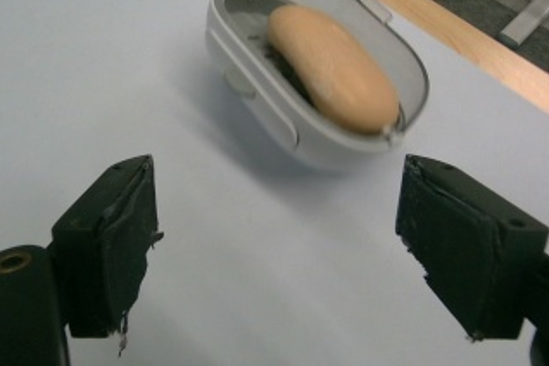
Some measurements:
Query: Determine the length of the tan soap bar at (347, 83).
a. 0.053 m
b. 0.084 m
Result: b
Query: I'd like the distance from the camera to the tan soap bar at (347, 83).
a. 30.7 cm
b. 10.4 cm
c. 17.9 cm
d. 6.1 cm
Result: c
